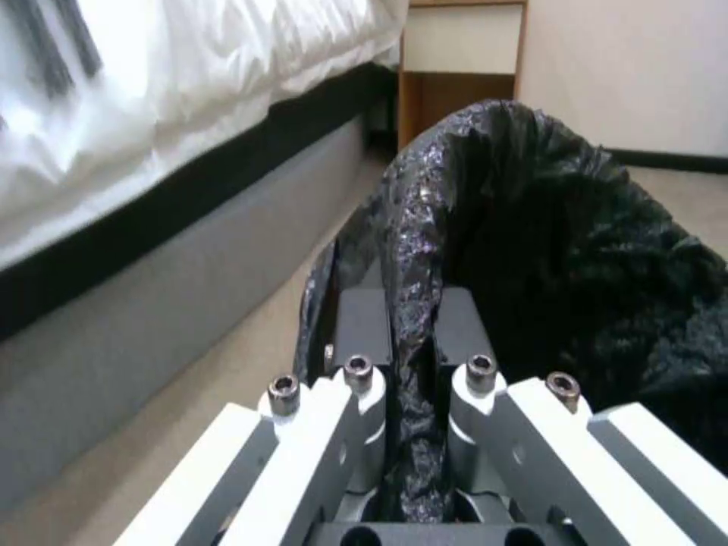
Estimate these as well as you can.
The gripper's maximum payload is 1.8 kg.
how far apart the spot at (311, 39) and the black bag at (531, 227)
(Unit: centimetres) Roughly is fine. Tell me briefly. Close to 72 centimeters.
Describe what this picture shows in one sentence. A robotic gripper with white and grey jaws holds the edge of an open black plastic bag on the floor of a room, beside a bed with white bedding.
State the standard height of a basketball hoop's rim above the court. A standard basketball rim is 10 feet, or about 3.05 metres, above the court.
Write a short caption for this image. Gripper grasping a black plastic bag
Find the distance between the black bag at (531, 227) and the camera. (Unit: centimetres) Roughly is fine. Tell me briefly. Roughly 19 centimeters from the viewpoint.
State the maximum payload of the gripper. 1.8 kg
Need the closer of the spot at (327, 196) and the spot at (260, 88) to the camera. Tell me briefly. The spot at (260, 88), it seems.
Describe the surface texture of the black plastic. It is shiny and heavily wrinkled.
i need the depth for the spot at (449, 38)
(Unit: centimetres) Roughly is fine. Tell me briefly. Maybe 119 centimeters.
